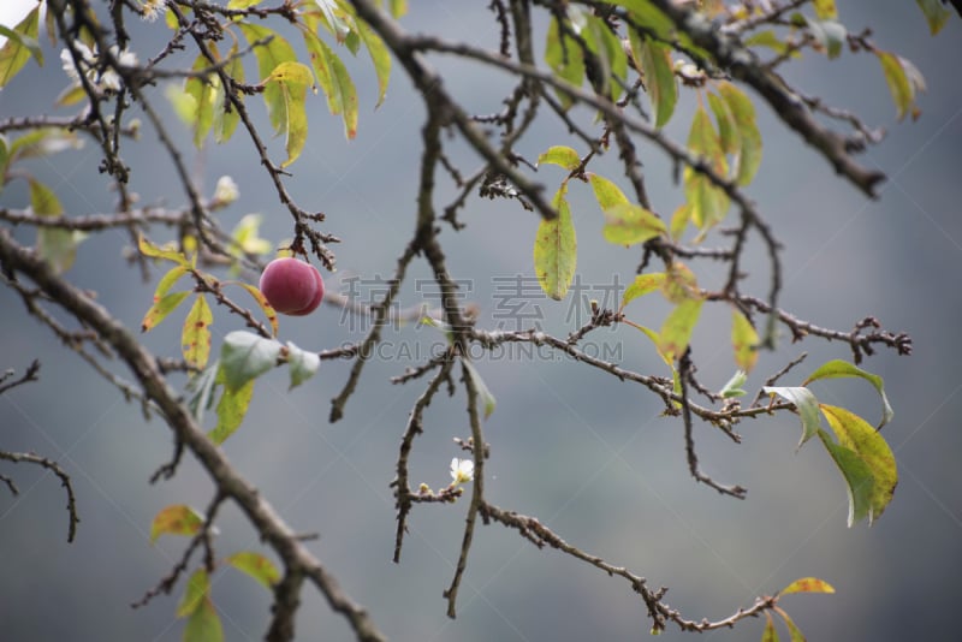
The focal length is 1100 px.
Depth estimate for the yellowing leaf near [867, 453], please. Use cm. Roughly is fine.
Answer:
58
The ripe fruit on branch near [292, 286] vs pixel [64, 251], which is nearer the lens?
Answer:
pixel [64, 251]
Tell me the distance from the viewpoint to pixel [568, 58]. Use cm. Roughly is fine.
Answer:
48
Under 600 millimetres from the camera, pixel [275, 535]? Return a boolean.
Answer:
true
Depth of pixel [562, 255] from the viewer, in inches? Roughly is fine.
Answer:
24
